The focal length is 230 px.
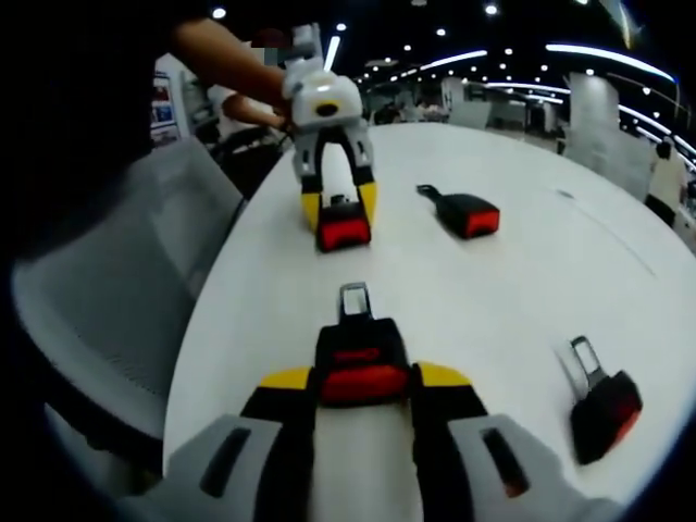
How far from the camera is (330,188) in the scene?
1.288ft

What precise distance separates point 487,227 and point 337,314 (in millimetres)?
173

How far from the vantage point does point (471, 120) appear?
1.221 meters

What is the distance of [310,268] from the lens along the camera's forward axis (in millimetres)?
217

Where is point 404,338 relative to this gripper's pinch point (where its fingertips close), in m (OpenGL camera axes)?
(0.027, 0.014, -0.018)

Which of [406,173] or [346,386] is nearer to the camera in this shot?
[346,386]

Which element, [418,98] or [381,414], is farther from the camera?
[418,98]

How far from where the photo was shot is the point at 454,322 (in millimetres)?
146

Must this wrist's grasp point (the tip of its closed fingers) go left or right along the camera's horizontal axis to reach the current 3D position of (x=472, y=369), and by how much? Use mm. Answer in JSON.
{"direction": "right", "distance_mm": 66}

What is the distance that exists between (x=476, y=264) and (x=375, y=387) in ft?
0.475

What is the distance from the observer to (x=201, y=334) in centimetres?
16.4

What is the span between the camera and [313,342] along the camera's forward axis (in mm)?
151

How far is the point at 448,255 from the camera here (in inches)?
8.00

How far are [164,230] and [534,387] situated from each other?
0.414 m

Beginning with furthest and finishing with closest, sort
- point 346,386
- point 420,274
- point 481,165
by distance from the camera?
point 481,165 → point 420,274 → point 346,386

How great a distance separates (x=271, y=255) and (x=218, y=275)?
0.231 feet

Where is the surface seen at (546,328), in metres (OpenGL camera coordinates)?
(0.140, -0.047, -0.121)

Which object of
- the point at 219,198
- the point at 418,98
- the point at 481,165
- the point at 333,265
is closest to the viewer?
the point at 333,265

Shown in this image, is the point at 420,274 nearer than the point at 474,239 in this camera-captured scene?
Yes

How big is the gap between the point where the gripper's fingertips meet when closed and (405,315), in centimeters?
5.1

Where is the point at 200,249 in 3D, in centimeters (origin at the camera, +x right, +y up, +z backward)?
(-24.0, 2.5, -29.3)

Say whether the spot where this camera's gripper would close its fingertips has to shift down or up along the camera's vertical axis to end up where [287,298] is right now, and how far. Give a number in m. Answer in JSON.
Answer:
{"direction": "up", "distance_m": 0.034}

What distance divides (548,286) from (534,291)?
0.066 ft

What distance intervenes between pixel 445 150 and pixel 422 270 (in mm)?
554

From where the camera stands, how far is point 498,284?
164 millimetres

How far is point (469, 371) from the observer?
116mm

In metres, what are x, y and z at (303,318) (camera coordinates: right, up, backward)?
(-0.040, -0.040, -0.169)
